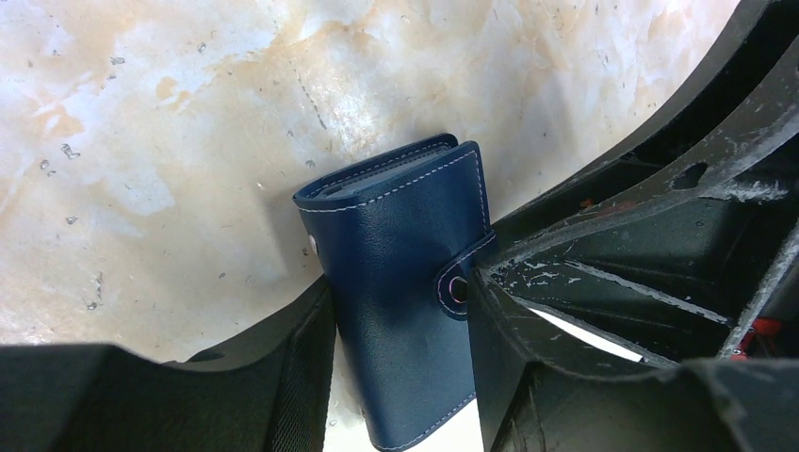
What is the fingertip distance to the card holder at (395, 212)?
1.2 in
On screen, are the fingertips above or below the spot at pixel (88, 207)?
below
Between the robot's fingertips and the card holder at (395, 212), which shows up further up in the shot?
the card holder at (395, 212)
